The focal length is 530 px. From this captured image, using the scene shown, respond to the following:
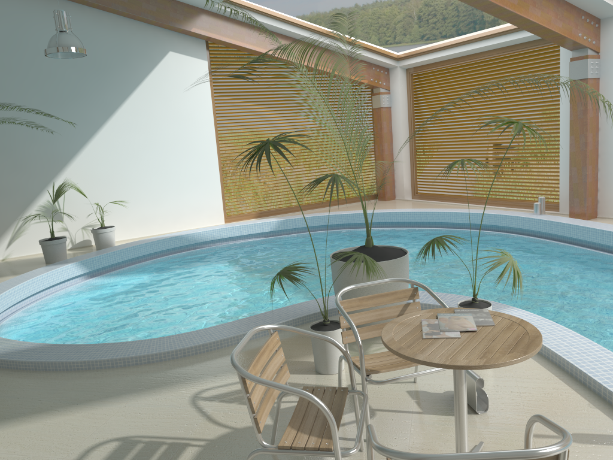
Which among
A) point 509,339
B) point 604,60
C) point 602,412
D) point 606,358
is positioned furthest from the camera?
point 604,60

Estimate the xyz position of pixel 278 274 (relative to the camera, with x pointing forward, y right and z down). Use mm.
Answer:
(3777, -202, 313)

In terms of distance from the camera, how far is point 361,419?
96.0 inches

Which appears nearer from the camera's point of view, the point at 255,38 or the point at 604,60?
the point at 604,60

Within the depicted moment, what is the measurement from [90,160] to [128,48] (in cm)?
215

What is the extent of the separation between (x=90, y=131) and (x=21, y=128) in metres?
1.08

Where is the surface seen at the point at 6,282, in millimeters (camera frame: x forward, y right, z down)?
(6992, -3954, 690)

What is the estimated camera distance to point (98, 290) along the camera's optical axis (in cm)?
756

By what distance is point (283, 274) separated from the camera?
12.1 ft

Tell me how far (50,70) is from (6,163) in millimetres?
1742

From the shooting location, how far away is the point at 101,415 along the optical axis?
3.40m

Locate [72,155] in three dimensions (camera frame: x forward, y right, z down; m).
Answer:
(9.36, -4.13, -1.31)

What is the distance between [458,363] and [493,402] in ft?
4.23

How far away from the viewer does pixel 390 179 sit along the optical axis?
12683mm

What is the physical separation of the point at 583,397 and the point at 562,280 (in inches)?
136

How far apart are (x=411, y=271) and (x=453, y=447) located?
457 centimetres

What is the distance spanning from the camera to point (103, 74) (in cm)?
948

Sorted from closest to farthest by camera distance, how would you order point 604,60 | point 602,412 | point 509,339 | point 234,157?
point 509,339, point 602,412, point 604,60, point 234,157

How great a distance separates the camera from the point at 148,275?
822 cm

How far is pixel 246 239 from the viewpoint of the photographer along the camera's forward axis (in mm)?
10470

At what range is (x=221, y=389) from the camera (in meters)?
3.64

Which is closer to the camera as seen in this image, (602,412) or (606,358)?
(602,412)

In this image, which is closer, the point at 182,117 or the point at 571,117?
the point at 571,117
